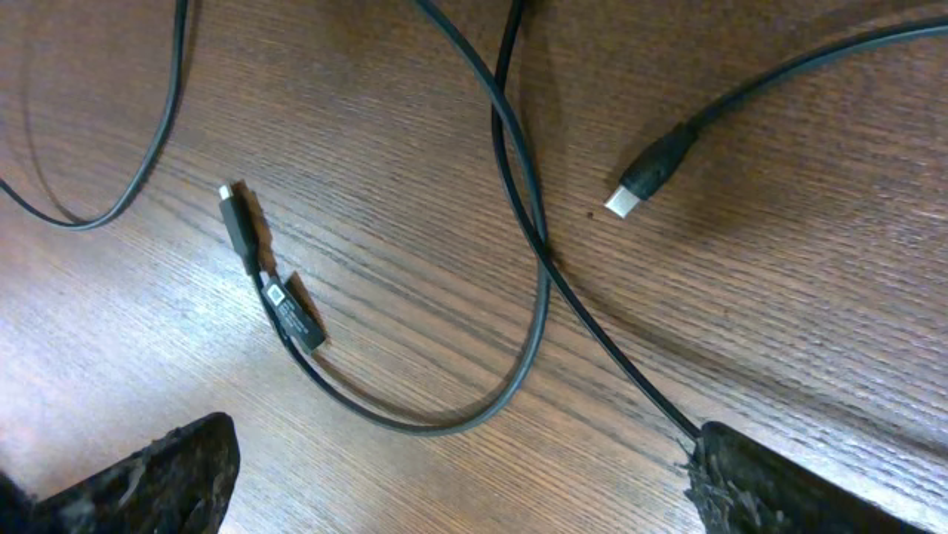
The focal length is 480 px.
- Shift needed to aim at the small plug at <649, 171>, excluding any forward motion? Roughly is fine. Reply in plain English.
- Just 47 mm right and 41 mm up.
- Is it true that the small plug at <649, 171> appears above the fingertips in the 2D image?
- Yes.
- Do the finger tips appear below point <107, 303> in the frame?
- Yes.
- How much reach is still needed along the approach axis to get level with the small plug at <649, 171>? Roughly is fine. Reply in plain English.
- 54 mm from the fingertips.
